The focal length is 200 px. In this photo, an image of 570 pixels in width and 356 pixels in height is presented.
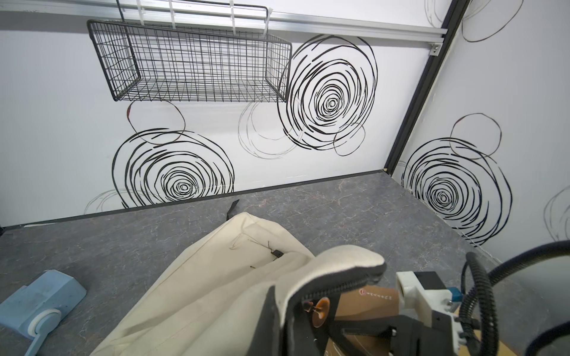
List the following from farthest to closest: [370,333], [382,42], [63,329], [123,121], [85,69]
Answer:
[382,42] → [123,121] → [85,69] → [63,329] → [370,333]

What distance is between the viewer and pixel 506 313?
1.302ft

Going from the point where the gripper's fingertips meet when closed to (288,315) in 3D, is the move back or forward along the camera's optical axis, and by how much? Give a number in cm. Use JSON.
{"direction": "back", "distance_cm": 2.3}

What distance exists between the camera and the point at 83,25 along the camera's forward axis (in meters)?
0.371

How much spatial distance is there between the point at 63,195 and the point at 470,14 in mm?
1153

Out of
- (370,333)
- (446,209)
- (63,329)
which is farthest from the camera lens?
(446,209)

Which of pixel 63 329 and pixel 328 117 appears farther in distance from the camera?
pixel 328 117

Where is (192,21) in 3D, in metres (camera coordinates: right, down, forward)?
(-0.172, -0.282, 0.377)

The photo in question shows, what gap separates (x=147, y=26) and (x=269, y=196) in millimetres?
451

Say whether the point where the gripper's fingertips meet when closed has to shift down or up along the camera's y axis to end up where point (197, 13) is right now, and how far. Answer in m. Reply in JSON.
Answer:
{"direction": "up", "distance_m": 0.344}

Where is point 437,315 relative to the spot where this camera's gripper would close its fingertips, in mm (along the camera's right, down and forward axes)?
(149, 72, 96)

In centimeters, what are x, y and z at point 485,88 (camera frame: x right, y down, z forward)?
(52.4, -22.2, 51.5)

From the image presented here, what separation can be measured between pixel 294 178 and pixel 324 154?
0.130m

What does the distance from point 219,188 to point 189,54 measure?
1.154 ft

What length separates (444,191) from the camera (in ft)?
2.095

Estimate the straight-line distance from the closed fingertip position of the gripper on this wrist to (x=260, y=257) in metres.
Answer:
0.320

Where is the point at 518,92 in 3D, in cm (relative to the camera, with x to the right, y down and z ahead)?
(54.5, -19.0, 46.0)

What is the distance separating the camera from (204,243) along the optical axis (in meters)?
0.402

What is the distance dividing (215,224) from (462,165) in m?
0.721

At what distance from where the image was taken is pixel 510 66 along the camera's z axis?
0.468 meters

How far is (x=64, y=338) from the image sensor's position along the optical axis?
1.054ft

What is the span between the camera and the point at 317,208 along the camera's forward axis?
0.595 meters

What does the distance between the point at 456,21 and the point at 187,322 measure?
0.898 metres

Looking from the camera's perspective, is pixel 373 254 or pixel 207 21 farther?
pixel 207 21

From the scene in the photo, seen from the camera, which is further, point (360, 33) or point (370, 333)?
point (360, 33)

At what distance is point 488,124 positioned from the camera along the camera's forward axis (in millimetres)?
516

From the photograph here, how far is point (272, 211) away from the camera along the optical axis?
57.3 centimetres
